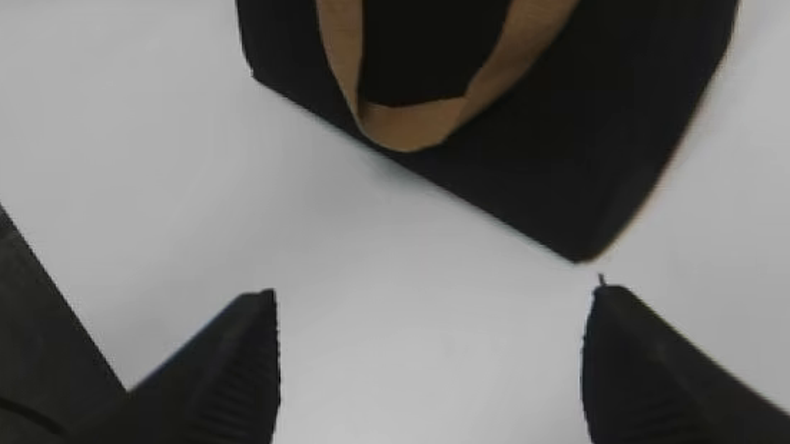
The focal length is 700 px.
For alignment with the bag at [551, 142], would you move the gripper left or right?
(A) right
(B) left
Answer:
A
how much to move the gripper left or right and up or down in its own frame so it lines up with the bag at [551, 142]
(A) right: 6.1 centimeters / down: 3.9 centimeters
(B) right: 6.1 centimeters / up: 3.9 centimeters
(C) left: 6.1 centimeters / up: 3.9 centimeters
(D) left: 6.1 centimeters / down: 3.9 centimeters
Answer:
A
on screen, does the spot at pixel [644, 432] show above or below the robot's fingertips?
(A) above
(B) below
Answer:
B
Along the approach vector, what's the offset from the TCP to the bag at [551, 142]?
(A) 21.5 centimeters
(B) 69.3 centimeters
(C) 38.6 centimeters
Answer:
A
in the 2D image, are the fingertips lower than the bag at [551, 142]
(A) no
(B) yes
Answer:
B
